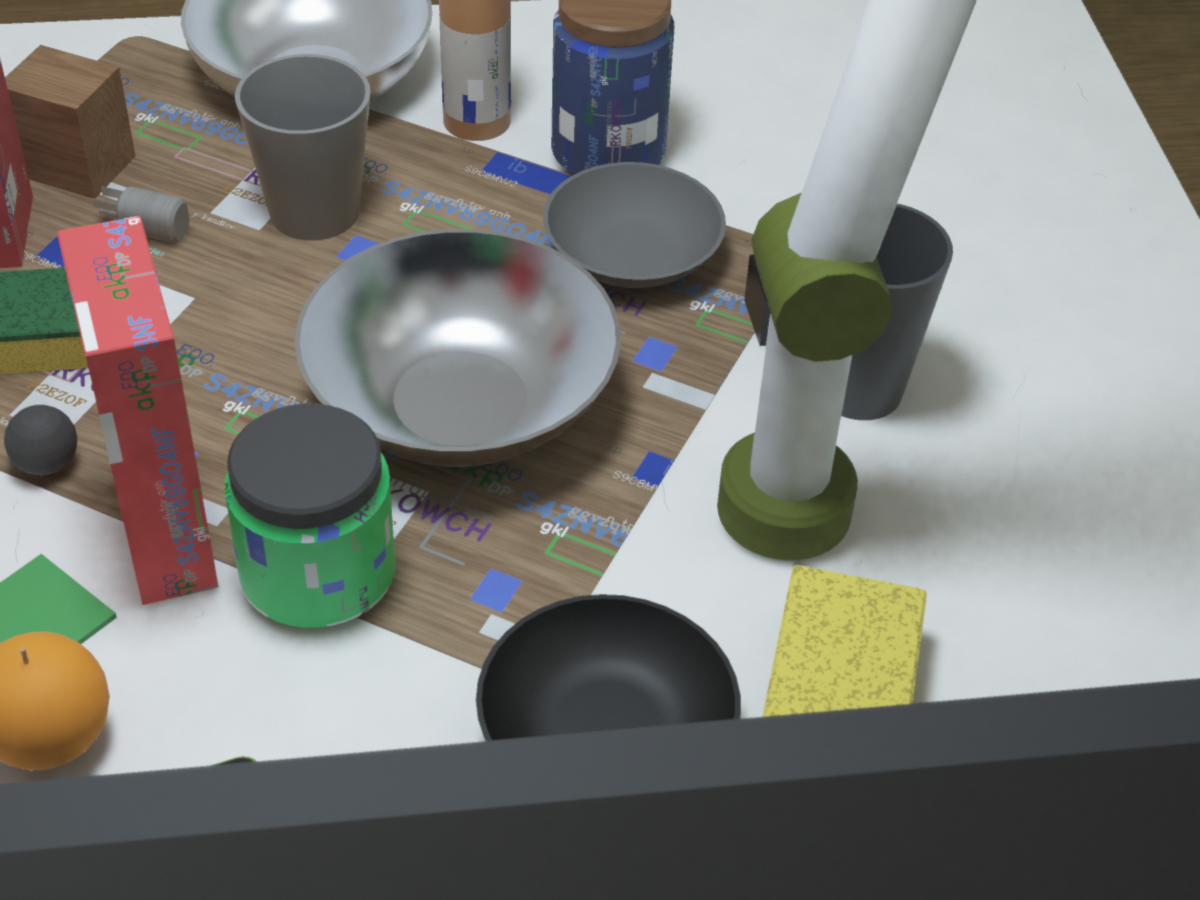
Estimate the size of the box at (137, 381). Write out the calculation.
Real span ≈ 20.5 cm
Opposite edges: (101, 223), (186, 594)
Apparent span = √((186 - 101)² + (594 - 223)²) = 381 px
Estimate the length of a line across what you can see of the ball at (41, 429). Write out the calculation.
Real span ≈ 3.9 cm
Opposite edges: (41, 404), (41, 474)
Apparent span = 474 - 404 = 70 px
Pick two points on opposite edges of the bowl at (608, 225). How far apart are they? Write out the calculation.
Real span ≈ 11.5 cm
Opposite edges: (544, 225), (725, 225)
Apparent span = 725 - 544 = 181 px
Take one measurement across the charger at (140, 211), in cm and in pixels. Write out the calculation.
Real span ≈ 6.3 cm
Opposite edges: (92, 200), (188, 223)
Apparent span = √((188 - 92)² + (223 - 200)²) = 99 px
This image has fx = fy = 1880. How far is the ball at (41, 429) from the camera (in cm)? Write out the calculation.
Depth = focal length × real span / apparent span = 1880 × 3.9 / 70 = 104.7 cm
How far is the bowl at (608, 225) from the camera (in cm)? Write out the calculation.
Depth = focal length × real span / apparent span = 1880 × 11.5 / 181 = 119.4 cm
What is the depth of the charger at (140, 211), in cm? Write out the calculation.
Depth = focal length × real span / apparent span = 1880 × 6.3 / 99 = 119.6 cm
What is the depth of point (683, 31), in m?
1.397
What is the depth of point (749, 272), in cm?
116.9
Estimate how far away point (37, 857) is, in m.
0.459
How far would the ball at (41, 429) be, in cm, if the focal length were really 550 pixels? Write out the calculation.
Depth = focal length × real span / apparent span = 550 × 3.9 / 70 = 30.6 cm
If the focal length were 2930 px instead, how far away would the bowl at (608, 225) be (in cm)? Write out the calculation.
Depth = focal length × real span / apparent span = 2930 × 11.5 / 181 = 186.2 cm
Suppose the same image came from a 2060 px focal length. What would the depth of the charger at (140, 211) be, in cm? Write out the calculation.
Depth = focal length × real span / apparent span = 2060 × 6.3 / 99 = 131.1 cm
